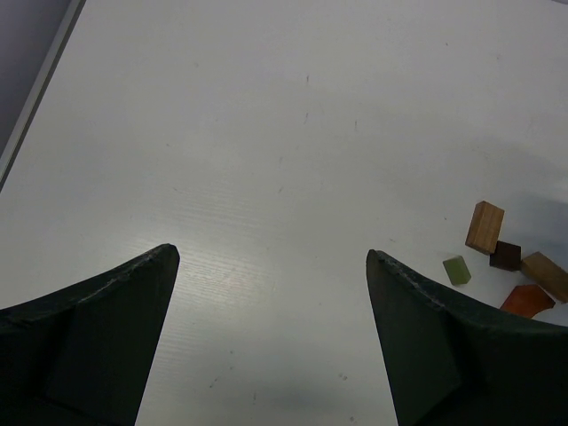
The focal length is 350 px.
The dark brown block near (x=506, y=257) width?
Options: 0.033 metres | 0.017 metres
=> 0.033 metres
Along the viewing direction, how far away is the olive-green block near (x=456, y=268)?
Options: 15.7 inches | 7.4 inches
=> 15.7 inches
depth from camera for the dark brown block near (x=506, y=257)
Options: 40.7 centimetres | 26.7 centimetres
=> 40.7 centimetres
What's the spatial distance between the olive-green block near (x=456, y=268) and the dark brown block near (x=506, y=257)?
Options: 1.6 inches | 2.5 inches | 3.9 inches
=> 2.5 inches
